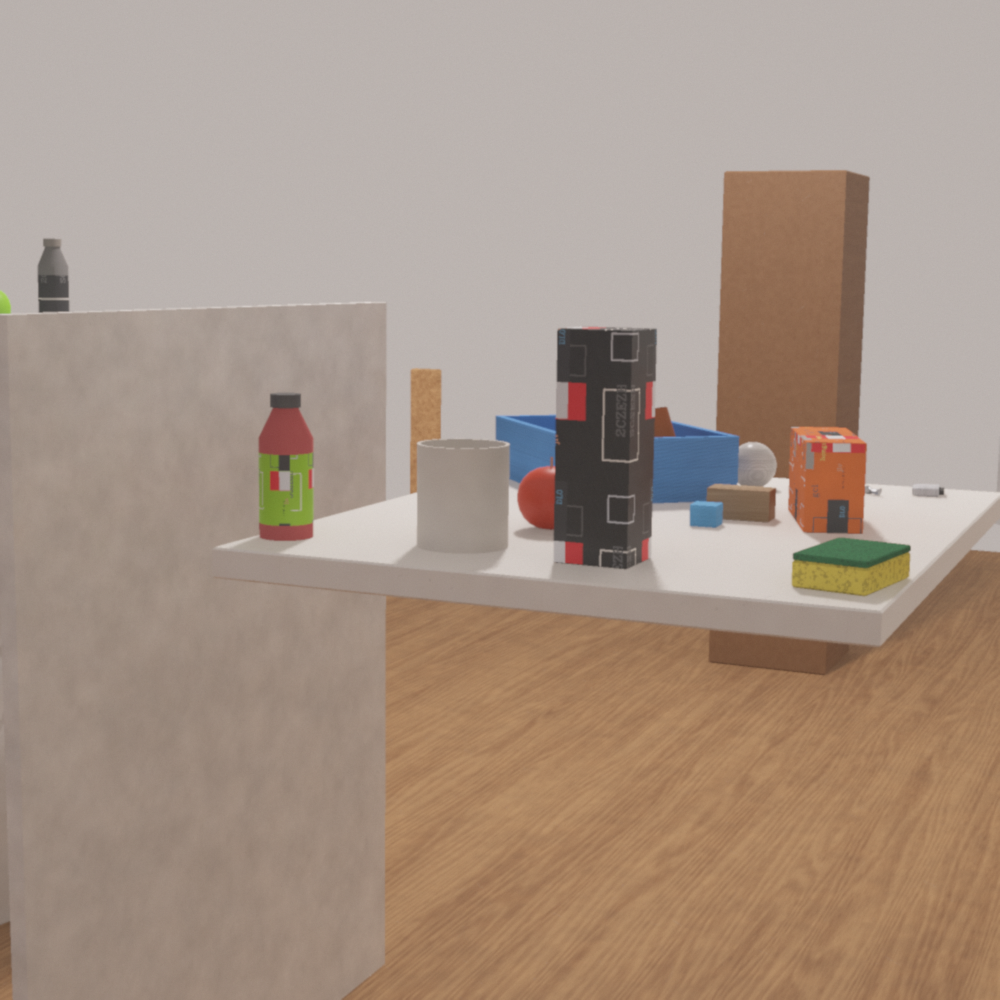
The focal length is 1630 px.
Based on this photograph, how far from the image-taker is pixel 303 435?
1.577 meters

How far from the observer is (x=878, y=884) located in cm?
279.4

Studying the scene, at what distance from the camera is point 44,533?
1667 mm

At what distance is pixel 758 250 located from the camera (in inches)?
163.52

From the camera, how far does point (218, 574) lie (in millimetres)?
1543

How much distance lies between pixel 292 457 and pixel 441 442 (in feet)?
0.475

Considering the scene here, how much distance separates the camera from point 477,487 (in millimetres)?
1518

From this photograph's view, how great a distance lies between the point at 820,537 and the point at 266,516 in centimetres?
55.3

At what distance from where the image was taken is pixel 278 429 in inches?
61.82

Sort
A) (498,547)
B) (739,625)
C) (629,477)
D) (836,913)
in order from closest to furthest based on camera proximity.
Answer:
(739,625), (629,477), (498,547), (836,913)

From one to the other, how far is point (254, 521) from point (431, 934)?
867mm

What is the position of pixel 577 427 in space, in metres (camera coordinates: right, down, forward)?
(0.069, -0.065, 1.457)

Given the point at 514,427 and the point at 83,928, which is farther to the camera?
the point at 514,427

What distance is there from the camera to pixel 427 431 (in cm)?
532.5

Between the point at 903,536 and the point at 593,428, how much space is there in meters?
0.398

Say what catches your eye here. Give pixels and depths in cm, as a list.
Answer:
- bottle (286,472): 157.1 cm

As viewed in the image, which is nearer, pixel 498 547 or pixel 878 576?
pixel 878 576

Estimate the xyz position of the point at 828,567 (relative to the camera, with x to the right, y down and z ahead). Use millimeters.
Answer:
(274, 56, 1361)
